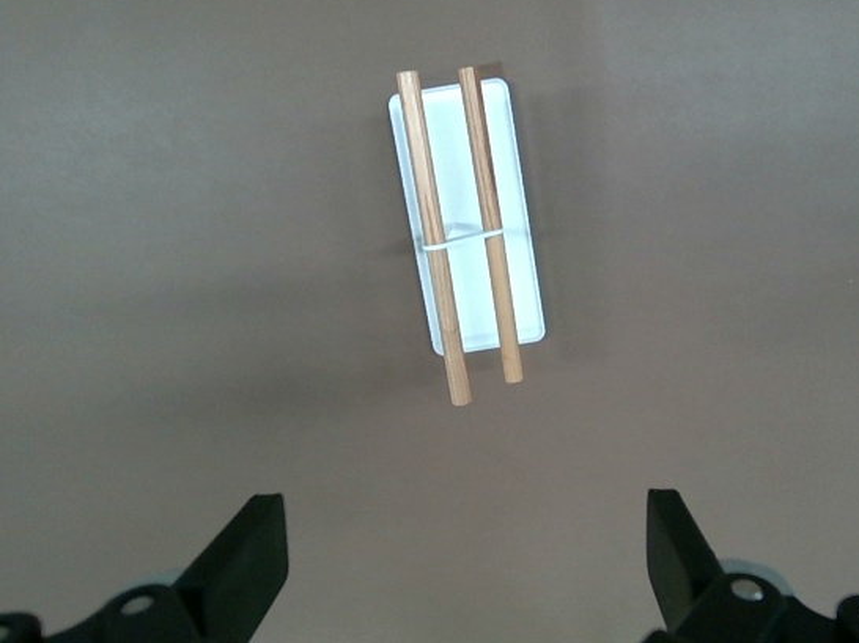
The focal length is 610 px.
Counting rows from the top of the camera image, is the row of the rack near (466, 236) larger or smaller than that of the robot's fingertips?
Smaller.
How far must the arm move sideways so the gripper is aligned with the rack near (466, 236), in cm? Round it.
Left: 2 cm.
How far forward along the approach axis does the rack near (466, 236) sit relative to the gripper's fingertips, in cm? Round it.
~30 cm.
